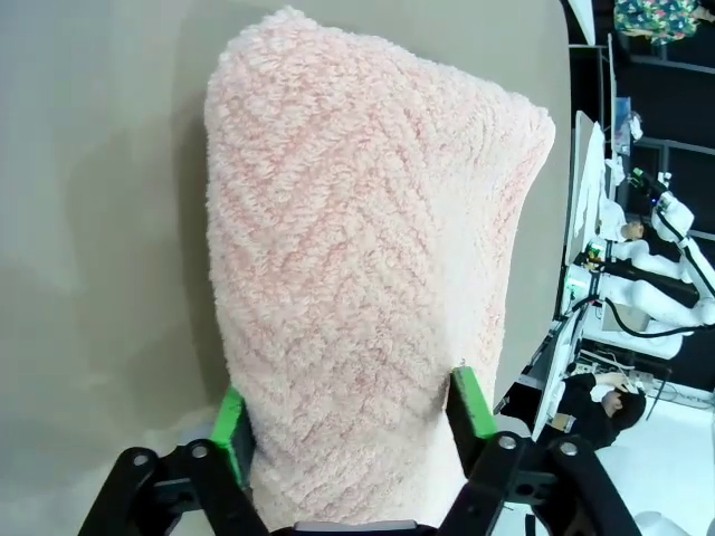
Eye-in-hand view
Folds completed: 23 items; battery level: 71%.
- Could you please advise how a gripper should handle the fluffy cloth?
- Grip the soft fabric gently but firmly, and lift it slowly so the fibres don't snag.
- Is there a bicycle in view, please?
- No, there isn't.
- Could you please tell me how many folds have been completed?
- 23 items have been folded so far.
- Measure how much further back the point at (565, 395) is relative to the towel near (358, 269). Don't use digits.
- one hundred seventy-six centimetres
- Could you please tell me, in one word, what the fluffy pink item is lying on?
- Table
